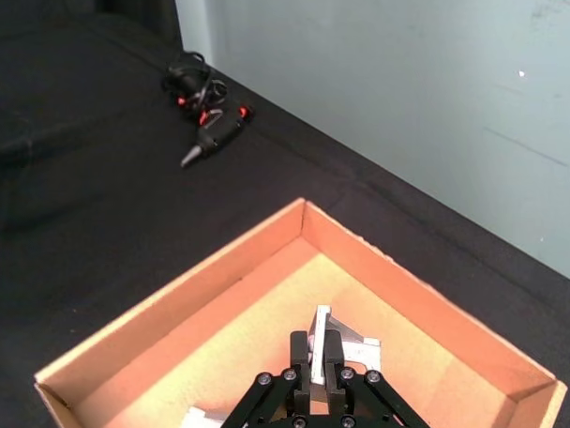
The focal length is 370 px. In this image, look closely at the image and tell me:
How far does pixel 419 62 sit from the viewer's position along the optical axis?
58.6 centimetres

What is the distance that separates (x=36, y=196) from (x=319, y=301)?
0.263 meters

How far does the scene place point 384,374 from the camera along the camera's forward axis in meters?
0.236

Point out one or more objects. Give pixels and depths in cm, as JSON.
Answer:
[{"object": "angle iron", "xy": [336, 348], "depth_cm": 14.6}]

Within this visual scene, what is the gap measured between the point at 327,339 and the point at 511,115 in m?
0.519

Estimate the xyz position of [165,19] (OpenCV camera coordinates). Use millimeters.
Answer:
(-267, -435, 822)

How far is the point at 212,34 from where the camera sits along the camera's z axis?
954 millimetres

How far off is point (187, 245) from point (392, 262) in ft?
0.526

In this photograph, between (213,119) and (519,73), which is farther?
(519,73)

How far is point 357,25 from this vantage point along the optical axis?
0.636 m

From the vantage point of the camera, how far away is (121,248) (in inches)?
11.50

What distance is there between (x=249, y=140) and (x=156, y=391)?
269 millimetres

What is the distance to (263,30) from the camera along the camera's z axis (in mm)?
809

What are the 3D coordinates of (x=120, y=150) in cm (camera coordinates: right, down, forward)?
(-16.9, -6.5, 37.8)

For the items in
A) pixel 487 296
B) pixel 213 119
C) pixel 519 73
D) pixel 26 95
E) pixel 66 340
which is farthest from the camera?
pixel 519 73

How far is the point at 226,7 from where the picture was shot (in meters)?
0.867

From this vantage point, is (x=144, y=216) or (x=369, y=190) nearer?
(x=144, y=216)

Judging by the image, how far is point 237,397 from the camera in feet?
0.720
